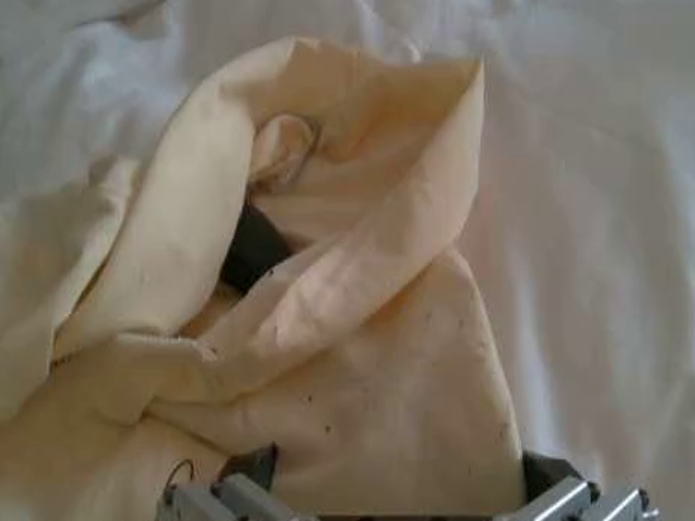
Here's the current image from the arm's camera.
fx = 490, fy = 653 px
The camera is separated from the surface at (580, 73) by 408 mm.
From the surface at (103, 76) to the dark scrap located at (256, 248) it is 232 mm.
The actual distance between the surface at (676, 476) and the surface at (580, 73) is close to 277 mm.
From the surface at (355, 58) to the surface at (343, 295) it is 196 mm.
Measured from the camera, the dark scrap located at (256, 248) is 298 mm away.
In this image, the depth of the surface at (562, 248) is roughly 298 mm.
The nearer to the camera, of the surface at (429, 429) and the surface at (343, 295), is the surface at (429, 429).
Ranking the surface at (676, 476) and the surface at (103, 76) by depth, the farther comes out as the surface at (103, 76).
